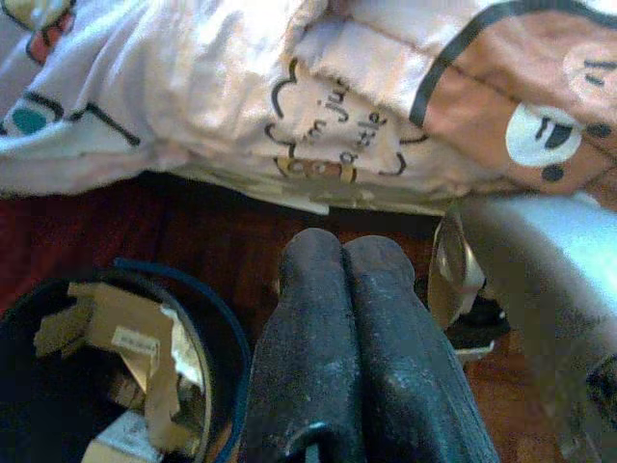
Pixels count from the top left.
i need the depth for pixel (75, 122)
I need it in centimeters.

33.8 cm

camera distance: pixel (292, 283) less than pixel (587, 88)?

yep

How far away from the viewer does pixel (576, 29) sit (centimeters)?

23.9 cm

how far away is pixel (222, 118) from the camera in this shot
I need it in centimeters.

32.3 cm

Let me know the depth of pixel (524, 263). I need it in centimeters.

21.7 cm

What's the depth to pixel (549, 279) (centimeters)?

19.7 cm

